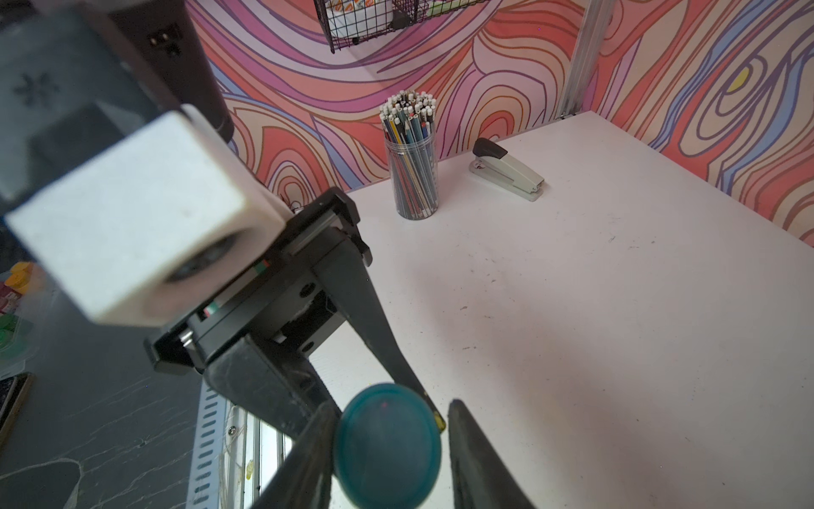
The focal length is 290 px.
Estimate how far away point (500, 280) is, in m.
0.433
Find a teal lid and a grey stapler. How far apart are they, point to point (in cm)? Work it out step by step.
Teal lid: pixel (388, 437), depth ≈ 8.9 cm
Grey stapler: pixel (493, 165), depth ≈ 54.4 cm
Difference across the image ≈ 28.6 cm
Depth difference = 54.4 - 8.9 = 45.5 cm
Total distance = sqrt(difference across the image^2 + depth difference^2) = sqrt(28.6^2 + 45.5^2) = 53.7 cm
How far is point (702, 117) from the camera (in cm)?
46.8
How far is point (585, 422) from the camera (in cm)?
31.2
